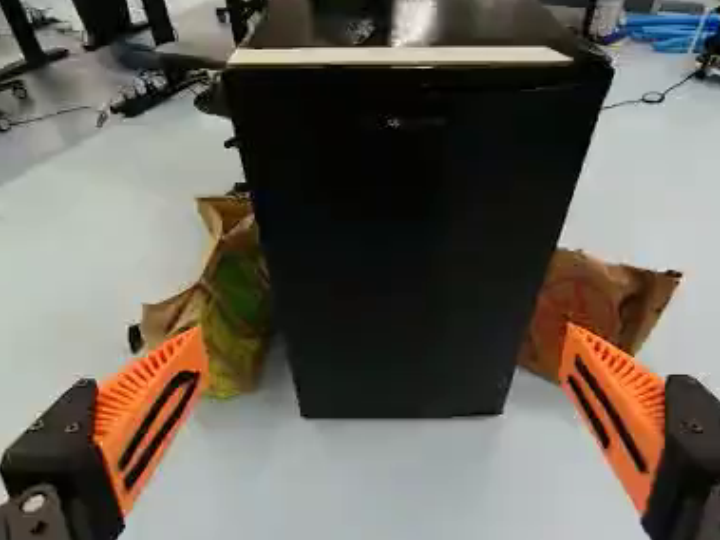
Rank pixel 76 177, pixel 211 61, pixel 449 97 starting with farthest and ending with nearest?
1. pixel 76 177
2. pixel 211 61
3. pixel 449 97

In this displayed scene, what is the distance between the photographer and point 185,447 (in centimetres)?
102.8

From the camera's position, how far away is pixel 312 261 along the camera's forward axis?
2.348 ft

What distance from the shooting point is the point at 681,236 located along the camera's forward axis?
1.442 meters

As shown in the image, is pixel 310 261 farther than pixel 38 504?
Yes

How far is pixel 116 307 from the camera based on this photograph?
4.359 ft

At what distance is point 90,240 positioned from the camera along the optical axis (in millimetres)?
1552

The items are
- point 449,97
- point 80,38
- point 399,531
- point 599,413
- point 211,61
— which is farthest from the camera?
point 80,38

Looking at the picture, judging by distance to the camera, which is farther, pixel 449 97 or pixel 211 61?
pixel 211 61

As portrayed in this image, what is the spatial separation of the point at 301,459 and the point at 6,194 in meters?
1.619

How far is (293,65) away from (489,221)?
0.340 meters

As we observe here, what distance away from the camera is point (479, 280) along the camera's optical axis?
0.733 meters

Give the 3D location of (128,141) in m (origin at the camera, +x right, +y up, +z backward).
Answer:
(-1.036, 0.578, -2.043)

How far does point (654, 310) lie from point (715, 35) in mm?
2164

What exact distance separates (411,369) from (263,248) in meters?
0.399

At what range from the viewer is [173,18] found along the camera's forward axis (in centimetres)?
344.3

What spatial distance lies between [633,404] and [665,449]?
0.016m

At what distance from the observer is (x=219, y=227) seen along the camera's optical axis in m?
1.111

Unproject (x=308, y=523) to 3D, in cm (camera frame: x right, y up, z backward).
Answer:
(-9.7, -48.8, -91.1)

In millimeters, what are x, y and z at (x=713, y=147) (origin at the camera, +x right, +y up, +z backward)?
(1511, 523, -1825)

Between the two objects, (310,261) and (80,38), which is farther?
(80,38)

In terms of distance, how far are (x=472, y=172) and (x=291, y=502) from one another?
740 mm

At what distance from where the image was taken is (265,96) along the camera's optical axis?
0.531 metres
